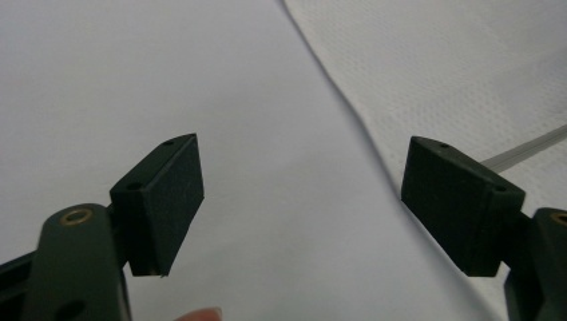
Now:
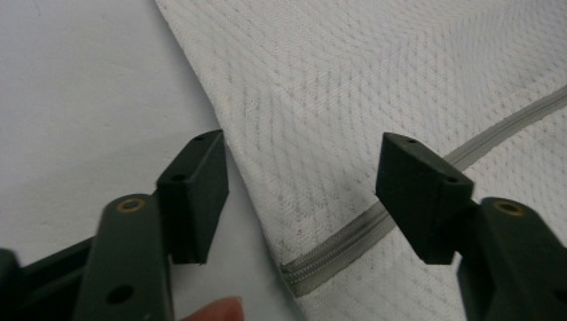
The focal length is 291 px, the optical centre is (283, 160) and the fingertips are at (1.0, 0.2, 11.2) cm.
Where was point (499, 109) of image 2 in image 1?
[541, 127]
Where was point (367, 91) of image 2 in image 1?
[436, 118]
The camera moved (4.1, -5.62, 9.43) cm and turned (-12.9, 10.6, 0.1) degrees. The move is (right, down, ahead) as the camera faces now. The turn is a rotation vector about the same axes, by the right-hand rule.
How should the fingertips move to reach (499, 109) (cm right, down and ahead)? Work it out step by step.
Same point in image 1: (541, 127)
Lens distortion: small
With the camera's turn undone = (541, 127) rotated by (12.9, -10.6, -0.1) degrees = (467, 66)
Disparity in y = 66 - 109 = -43 px
Pixels from centre = 66 - 160 = -94 px
Depth = (focal length × move down - pixels from centre × move ahead) / disparity = (291 × (-5.62) - (-94) × 9.43) / (-43) = (-1635.42 - (-886.42)) / (-43) = -749 / (-43) = 17.4 cm
Right of the camera = (x - centre x) × depth / focal length = (499 - 283) × 17.4 / 291 = 12.9 cm
Down from the camera = (y - centre y) × depth / focal length = (109 - 160) × 17.4 / 291 = -3.0 cm
Offset = (right, down, depth) - fingertips = (12.9, -3.0, 17.4) - (1.0, 0.2, 11.2) = (11.9, -3.2, 6.2) cm
Would closing now pinch that exact spot? no
